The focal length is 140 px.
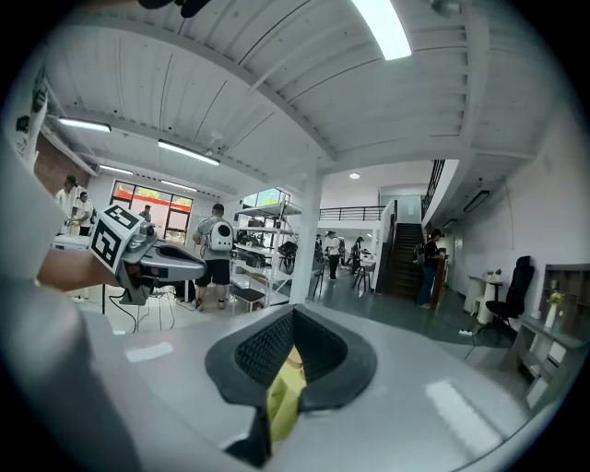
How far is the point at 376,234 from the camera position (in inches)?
244.95

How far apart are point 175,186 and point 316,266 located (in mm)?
5833

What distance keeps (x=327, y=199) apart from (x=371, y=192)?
8.316 feet

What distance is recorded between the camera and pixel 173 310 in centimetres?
150.9

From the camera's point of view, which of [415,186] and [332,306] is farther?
[415,186]

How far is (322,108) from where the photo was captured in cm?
128.0

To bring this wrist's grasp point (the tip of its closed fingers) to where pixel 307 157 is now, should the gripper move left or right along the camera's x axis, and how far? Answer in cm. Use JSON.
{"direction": "right", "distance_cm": 21.8}

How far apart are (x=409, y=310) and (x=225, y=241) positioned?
3272 mm

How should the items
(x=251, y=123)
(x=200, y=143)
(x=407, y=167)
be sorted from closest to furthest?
1. (x=251, y=123)
2. (x=200, y=143)
3. (x=407, y=167)

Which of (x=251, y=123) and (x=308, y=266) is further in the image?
(x=308, y=266)

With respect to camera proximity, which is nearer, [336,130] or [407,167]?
[336,130]

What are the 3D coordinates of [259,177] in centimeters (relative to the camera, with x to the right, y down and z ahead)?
(-87.4, -144.2, 314.0)

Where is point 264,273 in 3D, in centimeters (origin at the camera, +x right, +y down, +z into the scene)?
(-57.4, 64.8, 244.2)

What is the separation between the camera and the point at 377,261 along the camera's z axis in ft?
10.27

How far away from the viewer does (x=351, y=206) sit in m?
7.31

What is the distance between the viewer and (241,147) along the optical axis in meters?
2.19

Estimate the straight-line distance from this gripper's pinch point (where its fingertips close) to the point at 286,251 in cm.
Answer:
216.8

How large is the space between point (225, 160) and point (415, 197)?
8.72 m

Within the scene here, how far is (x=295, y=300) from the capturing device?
2.24 metres

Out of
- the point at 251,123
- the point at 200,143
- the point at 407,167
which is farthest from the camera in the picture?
the point at 407,167

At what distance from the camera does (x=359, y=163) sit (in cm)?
187.4

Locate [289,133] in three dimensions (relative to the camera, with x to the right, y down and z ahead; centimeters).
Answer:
(-10.2, -153.2, 176.9)

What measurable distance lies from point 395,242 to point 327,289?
11.396ft

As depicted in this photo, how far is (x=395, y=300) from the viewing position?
2408 mm

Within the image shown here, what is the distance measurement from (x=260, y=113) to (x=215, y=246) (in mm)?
1847

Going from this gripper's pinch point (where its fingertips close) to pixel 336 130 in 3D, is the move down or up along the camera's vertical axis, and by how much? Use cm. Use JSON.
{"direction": "up", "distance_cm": 152.1}

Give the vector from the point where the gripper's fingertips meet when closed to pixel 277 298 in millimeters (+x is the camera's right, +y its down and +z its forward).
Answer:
(-325, 1069, 2338)
